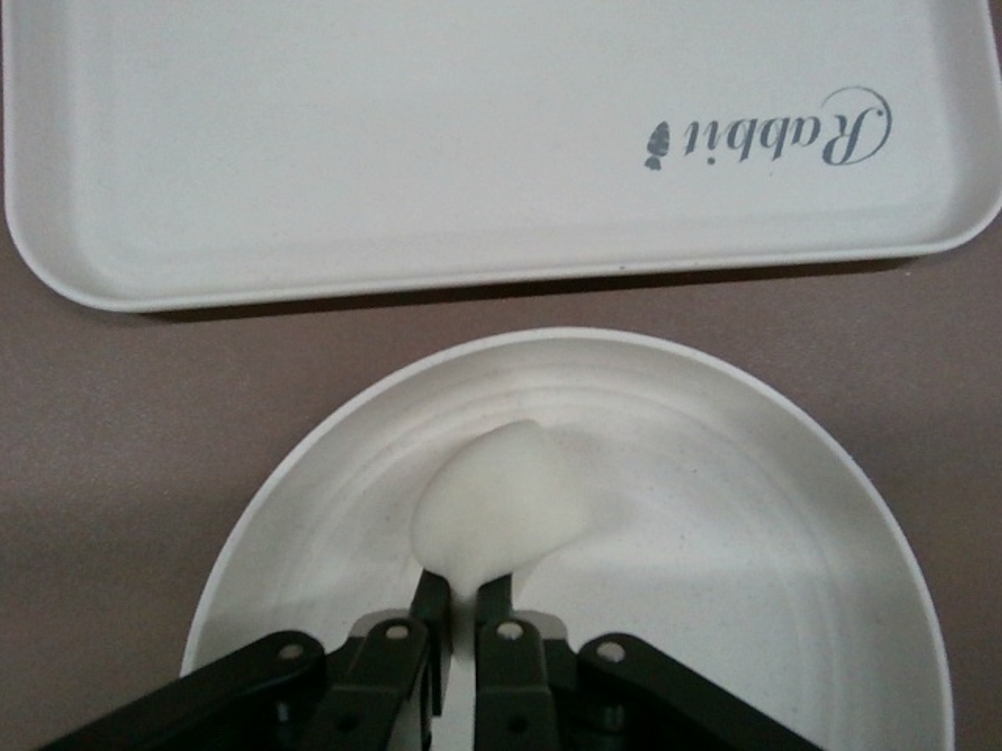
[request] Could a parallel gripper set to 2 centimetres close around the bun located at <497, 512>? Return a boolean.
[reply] false
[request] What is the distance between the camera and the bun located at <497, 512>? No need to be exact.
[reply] 0.15 metres.
